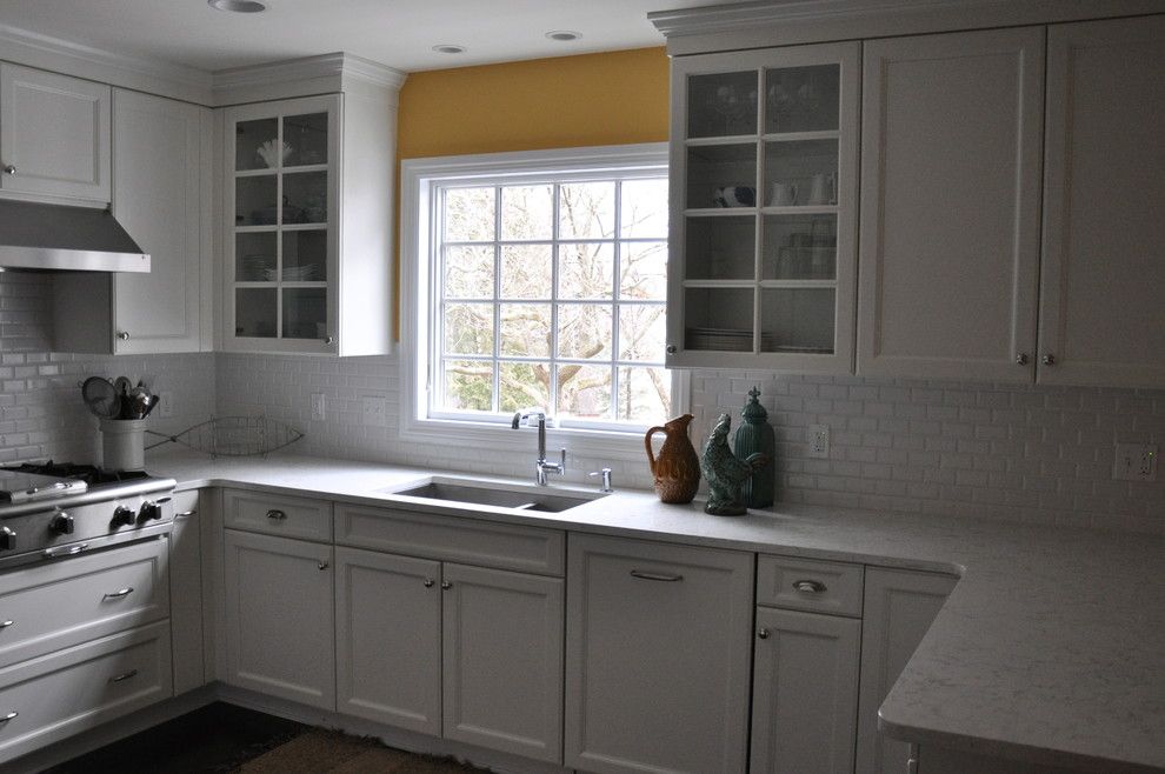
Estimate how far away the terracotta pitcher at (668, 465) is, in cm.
346.7
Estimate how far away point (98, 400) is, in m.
3.977
